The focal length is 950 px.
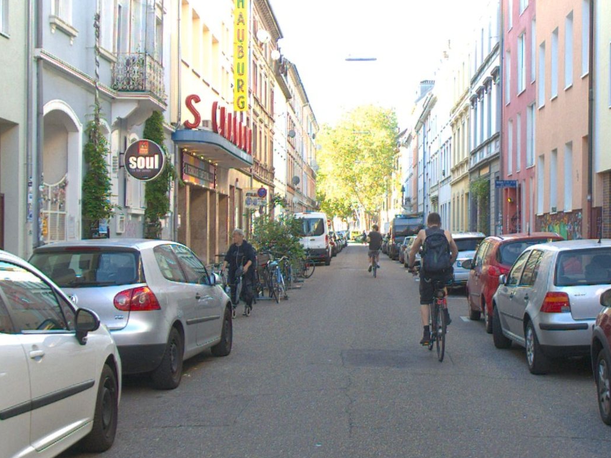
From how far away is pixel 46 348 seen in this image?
221 inches

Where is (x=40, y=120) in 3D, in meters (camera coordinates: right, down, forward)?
(-4.85, -1.90, 17.86)

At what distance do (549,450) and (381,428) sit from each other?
1.37 m

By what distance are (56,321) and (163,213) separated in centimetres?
2063

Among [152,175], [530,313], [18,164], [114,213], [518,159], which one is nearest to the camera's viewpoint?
[530,313]

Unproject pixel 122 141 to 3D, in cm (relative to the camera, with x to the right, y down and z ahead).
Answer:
(-455, -208, 2403)

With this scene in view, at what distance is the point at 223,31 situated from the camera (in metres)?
40.0

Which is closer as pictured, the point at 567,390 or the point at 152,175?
the point at 567,390

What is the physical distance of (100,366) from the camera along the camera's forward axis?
6.67 meters

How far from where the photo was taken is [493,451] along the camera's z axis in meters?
6.79

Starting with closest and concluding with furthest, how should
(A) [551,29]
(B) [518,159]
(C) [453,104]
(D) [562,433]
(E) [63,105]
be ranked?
(D) [562,433] < (E) [63,105] < (A) [551,29] < (B) [518,159] < (C) [453,104]

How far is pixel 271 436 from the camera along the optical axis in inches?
294

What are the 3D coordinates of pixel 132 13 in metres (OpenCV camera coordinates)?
(-4.42, -5.26, 24.74)

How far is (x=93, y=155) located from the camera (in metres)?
21.0

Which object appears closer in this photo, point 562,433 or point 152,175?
point 562,433

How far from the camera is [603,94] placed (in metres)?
22.1

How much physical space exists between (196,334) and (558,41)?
66.8ft

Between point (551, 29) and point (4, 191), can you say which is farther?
point (551, 29)

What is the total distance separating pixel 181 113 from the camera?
100 ft

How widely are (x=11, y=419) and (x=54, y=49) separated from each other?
48.8ft

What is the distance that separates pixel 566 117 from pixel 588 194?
2951 mm

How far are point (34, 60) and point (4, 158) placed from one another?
1825mm

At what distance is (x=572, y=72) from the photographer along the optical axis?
25984 mm
